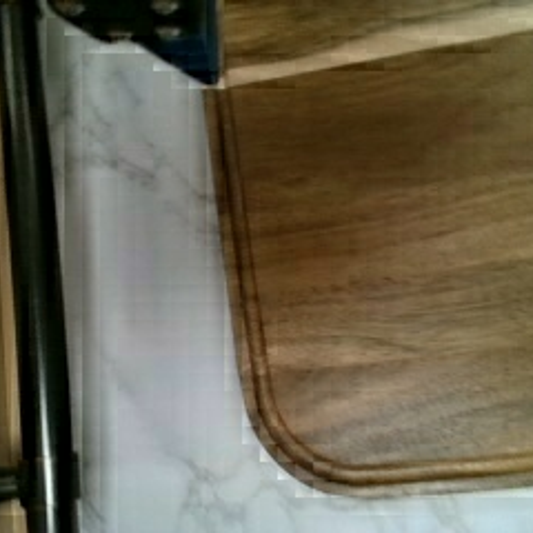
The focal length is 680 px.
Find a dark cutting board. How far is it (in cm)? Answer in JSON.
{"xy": [463, 198], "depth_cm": 35.0}
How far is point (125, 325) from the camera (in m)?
0.382
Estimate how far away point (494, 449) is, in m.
0.329
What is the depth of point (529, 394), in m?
0.330
